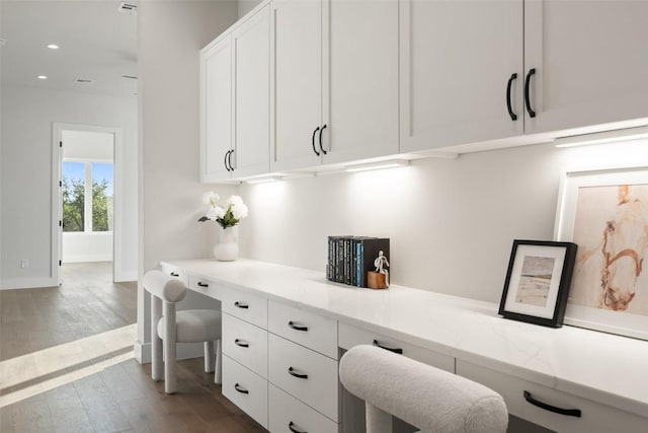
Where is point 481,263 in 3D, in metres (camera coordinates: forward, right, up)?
(1.94, 0.62, -0.18)

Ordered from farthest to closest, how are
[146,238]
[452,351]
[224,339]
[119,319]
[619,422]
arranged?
[119,319], [146,238], [224,339], [452,351], [619,422]

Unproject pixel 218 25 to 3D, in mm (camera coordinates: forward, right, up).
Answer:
(3977, -857, 1542)

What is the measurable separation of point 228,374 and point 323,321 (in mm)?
1028

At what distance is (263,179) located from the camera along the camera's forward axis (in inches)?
134

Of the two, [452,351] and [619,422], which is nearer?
[619,422]

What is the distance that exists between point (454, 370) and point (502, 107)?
81 cm

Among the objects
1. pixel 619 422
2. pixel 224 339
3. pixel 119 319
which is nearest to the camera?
pixel 619 422

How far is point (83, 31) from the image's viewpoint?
5.20 meters

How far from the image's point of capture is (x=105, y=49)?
18.8 feet

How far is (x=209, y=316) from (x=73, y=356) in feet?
4.95

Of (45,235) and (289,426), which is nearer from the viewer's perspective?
(289,426)

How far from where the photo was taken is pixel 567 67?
53.4 inches

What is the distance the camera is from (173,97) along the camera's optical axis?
3799 millimetres

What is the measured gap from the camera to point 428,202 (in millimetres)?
2186

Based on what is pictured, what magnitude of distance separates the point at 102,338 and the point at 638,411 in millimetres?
4410

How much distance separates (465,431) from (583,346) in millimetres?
588

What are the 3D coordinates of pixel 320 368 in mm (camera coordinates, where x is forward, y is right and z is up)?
(1853, -13, -573)

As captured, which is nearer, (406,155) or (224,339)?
(406,155)

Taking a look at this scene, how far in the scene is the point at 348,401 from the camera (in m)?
1.79

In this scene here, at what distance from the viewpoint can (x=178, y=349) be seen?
380 cm

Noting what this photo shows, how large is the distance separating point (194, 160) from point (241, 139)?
0.86 metres

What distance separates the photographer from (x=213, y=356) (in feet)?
11.5
